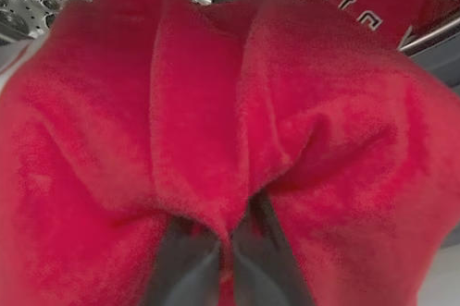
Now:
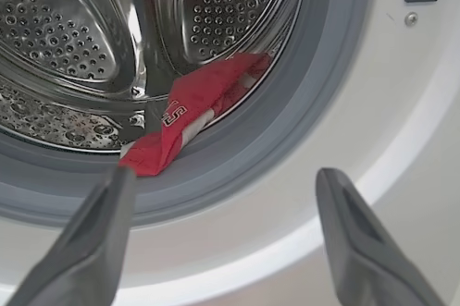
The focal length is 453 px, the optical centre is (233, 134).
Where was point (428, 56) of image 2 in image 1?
out of view
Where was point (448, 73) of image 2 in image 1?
out of view
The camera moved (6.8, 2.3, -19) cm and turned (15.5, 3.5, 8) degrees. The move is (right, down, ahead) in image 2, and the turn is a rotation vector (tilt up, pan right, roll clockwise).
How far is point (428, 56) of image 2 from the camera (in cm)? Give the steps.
Match in image 1: out of view, so can't triangulate
Depth by eye ~ 28.5 cm
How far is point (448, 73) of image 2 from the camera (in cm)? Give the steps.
Match in image 1: out of view, so can't triangulate
Depth by eye ~ 28.5 cm
